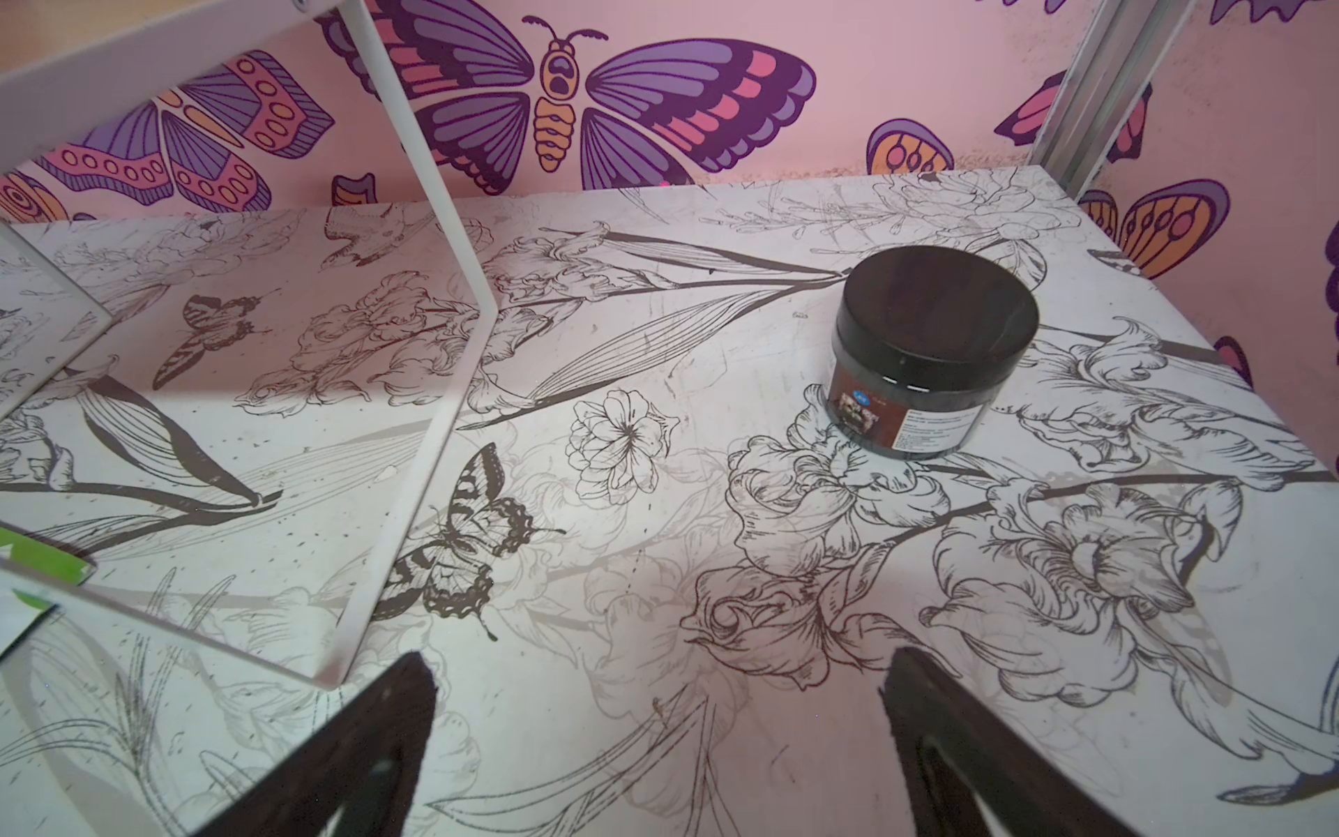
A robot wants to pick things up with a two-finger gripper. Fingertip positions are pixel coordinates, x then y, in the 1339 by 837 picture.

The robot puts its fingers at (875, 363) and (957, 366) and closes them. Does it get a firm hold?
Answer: No

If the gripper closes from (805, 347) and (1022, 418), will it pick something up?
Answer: Yes

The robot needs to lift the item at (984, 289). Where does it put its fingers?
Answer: [[817, 322], [1026, 395]]

